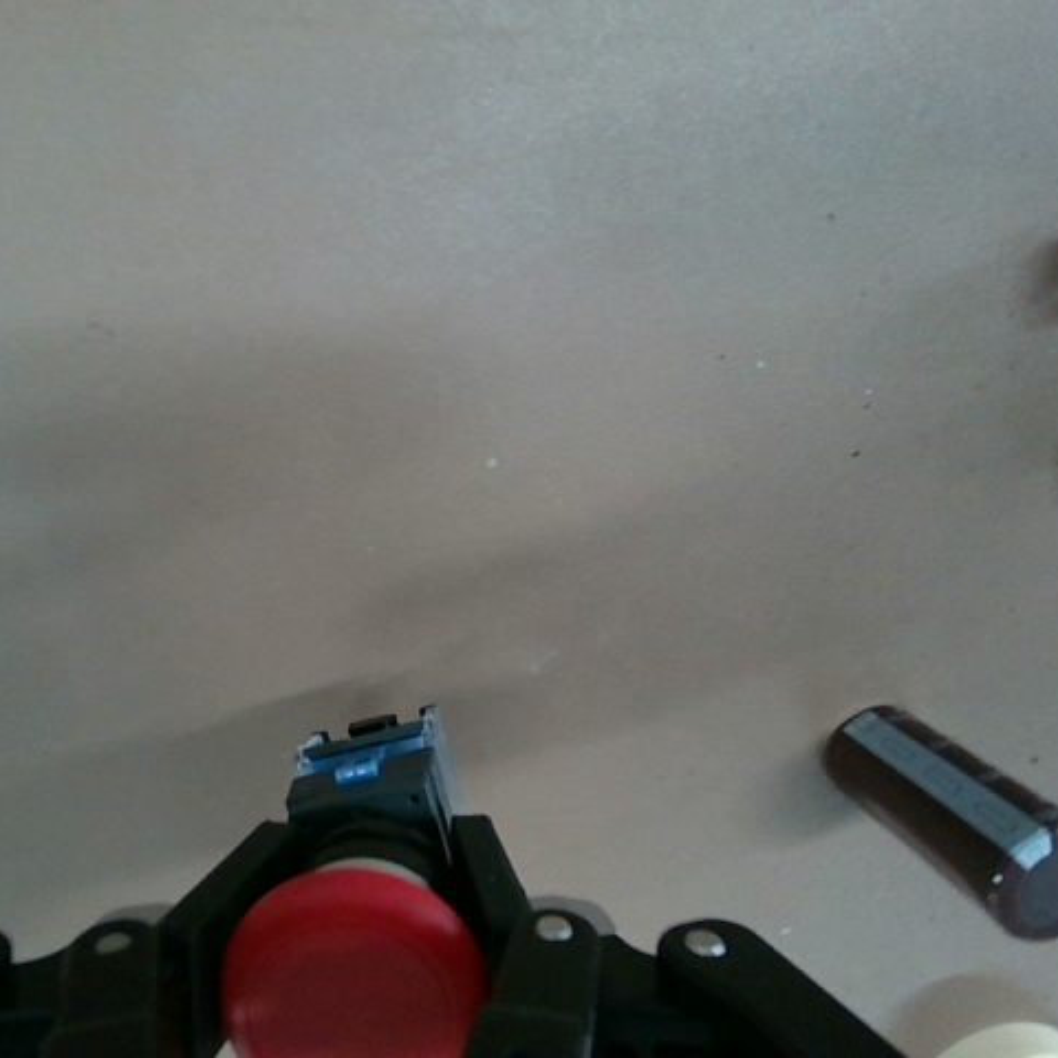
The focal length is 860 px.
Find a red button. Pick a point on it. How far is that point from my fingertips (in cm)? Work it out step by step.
Where the fingertips would meet: pixel (374, 861), depth ≈ 16.4 cm
Red button: pixel (349, 964), depth ≈ 11.7 cm
Ahead = object depth - fingertip depth = 11.7 - 16.4 = -4.7 cm
Right of the fingertips ≈ 0.0 cm
Down from the fingertips ≈ -0.4 cm
Total distance = √(ahead² + right² + down²) = √((-4.7)² + 0.0² + (-0.4)²) = 4.7 cm
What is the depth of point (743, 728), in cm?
23.2
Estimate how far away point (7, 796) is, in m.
0.21
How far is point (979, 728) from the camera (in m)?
0.24
